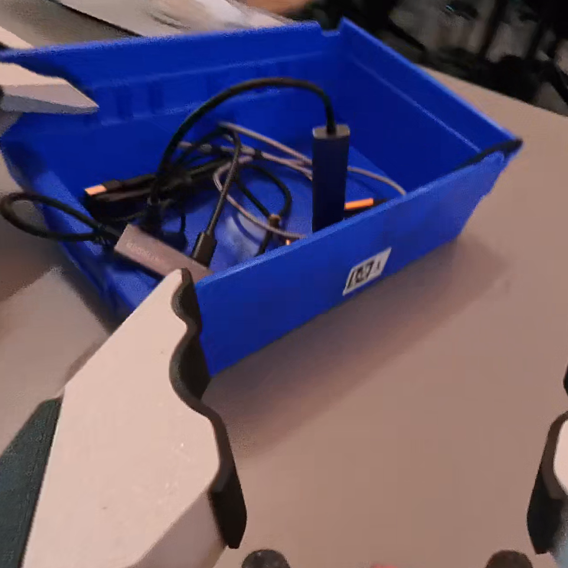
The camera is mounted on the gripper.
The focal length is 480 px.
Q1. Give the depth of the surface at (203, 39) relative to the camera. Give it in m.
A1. I'd estimate 0.380 m.

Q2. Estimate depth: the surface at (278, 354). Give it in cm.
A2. 31.9 cm or so.

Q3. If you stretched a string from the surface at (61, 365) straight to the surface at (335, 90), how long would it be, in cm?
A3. Approximately 33.7 cm.

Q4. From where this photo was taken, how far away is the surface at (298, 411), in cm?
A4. Roughly 29.2 cm.

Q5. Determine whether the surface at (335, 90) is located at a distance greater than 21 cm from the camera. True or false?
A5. True

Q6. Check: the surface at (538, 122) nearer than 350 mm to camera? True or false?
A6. False

